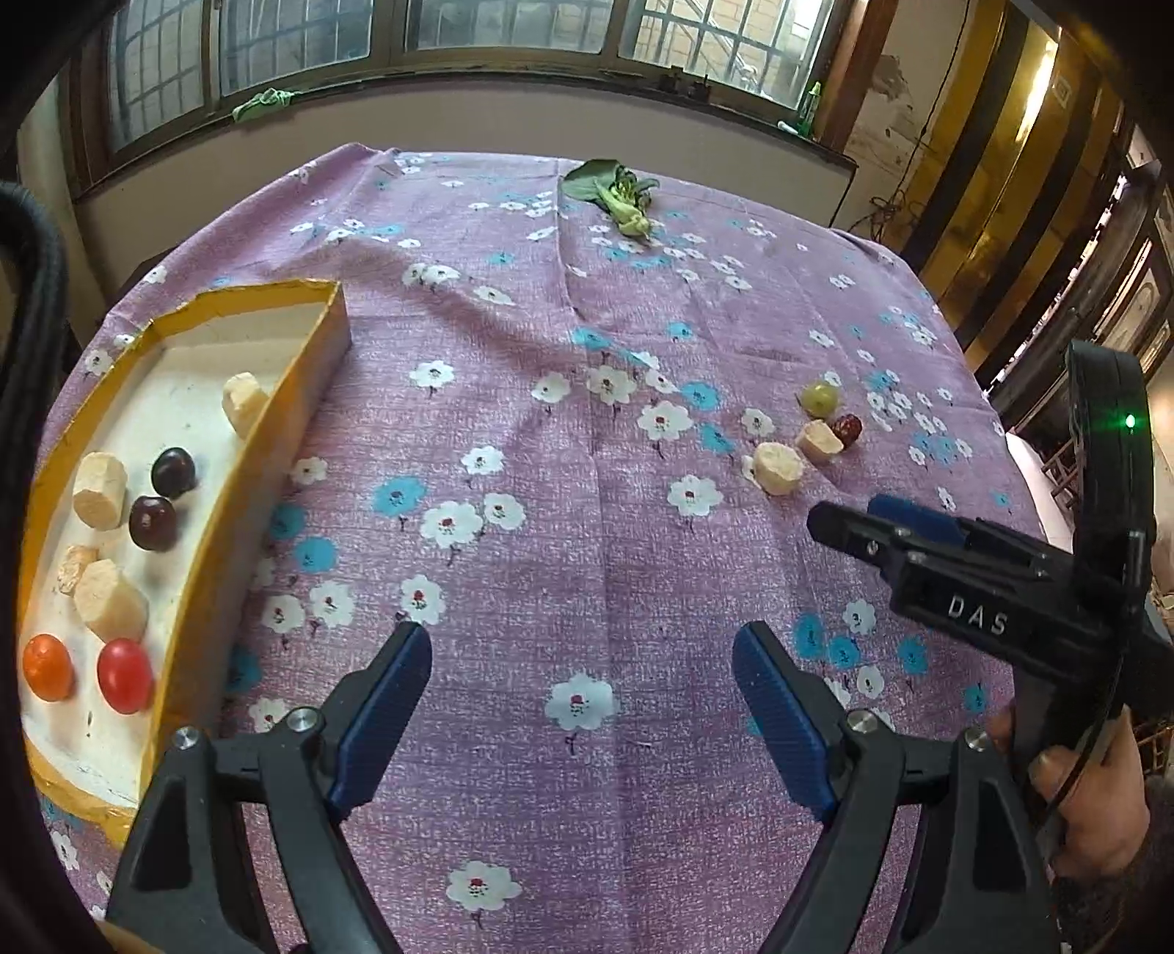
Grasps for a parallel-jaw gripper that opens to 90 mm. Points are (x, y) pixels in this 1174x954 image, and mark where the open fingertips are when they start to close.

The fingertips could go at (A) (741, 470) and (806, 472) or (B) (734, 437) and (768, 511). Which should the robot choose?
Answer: A

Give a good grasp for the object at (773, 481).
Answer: [[739, 440], [809, 500]]

